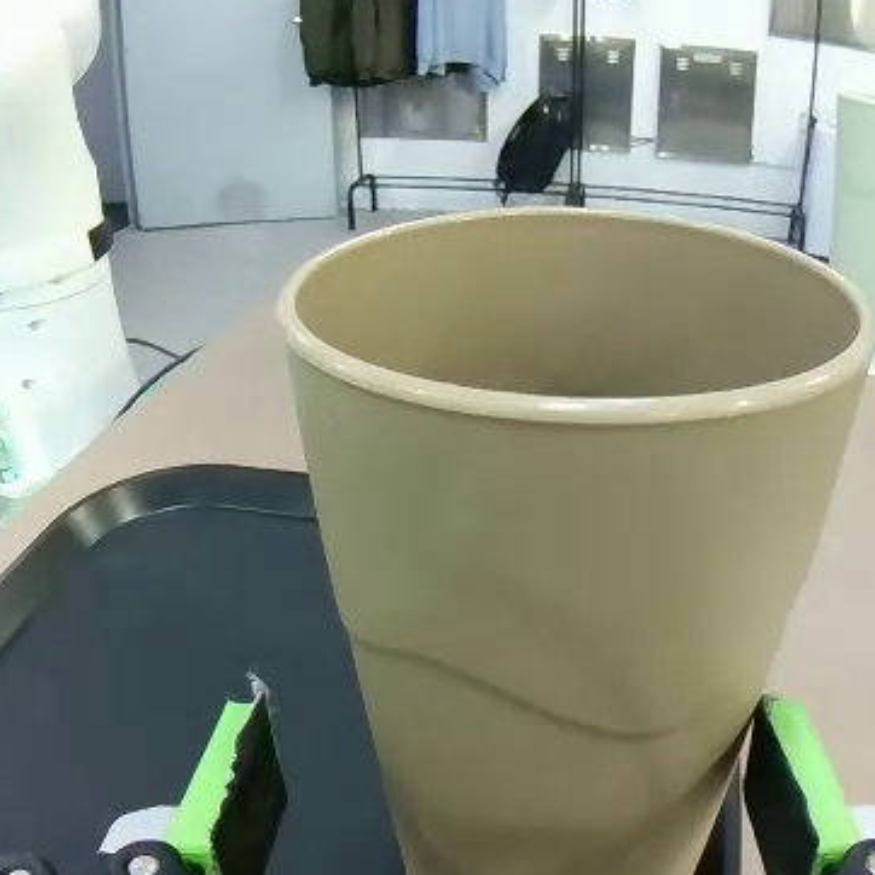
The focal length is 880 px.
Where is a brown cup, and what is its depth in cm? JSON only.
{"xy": [578, 419], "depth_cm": 8.8}
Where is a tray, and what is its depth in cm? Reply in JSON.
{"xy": [64, 709], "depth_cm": 25.5}
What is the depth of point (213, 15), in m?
3.494
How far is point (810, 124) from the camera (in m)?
3.433
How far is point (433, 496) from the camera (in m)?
0.098
